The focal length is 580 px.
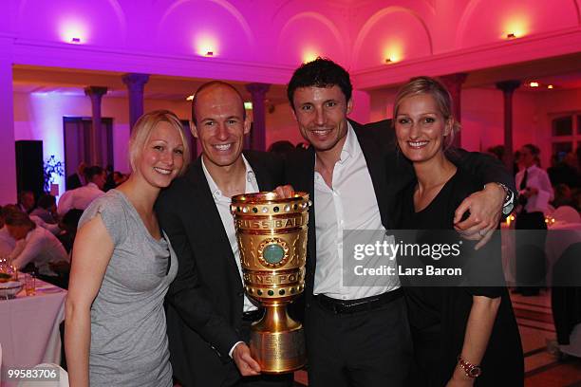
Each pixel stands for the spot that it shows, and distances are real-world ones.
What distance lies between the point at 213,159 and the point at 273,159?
0.39 metres

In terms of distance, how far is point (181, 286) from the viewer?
7.27 feet

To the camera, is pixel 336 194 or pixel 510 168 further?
pixel 510 168

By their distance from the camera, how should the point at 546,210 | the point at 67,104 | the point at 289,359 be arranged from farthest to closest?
the point at 67,104, the point at 546,210, the point at 289,359

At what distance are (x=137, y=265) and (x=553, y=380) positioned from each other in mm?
3583

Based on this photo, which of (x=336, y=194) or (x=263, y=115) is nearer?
(x=336, y=194)

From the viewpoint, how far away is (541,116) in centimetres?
1920

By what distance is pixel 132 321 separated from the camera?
2.08m

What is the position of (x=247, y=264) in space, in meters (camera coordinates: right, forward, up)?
(-0.15, 2.02, -0.24)

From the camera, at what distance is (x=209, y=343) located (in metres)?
2.25

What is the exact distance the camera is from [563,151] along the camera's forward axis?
18.7 meters

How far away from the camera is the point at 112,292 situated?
6.75ft

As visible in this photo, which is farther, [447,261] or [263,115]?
[263,115]

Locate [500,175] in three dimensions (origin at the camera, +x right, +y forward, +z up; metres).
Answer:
(0.73, 2.03, 0.06)

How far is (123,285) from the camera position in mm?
2047

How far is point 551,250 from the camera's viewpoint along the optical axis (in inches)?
237

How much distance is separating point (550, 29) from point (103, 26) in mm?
8085

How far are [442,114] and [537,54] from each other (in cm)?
948

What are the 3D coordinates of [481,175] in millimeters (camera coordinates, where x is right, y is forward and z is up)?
(690, 2102, 67)

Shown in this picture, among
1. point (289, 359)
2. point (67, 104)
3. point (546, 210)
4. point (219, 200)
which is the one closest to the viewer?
point (289, 359)

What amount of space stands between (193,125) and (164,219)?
1.36 ft

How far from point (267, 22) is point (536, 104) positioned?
10811mm

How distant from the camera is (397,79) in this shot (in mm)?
13156
